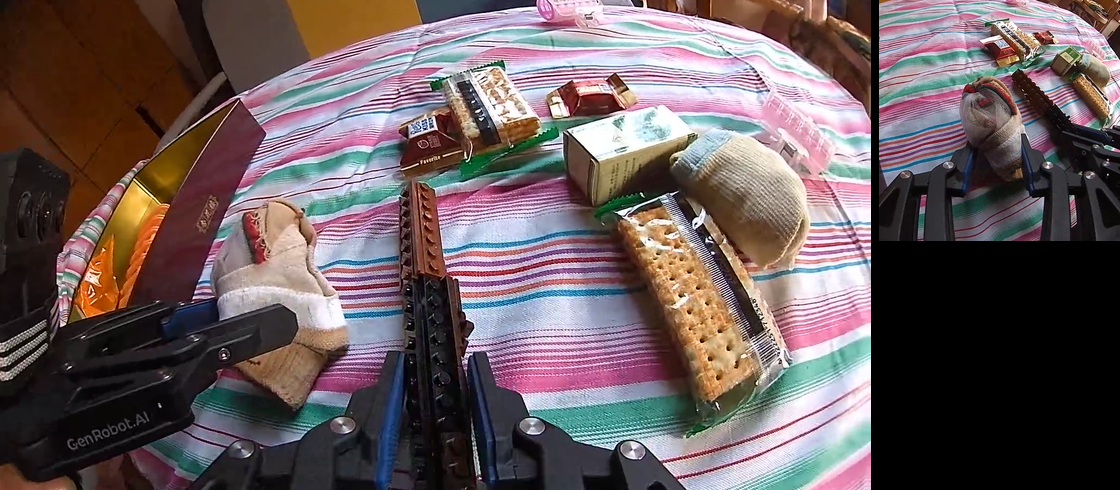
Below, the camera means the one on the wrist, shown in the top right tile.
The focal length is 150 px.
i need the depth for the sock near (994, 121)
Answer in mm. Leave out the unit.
96

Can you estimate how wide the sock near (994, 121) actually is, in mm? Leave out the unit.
43

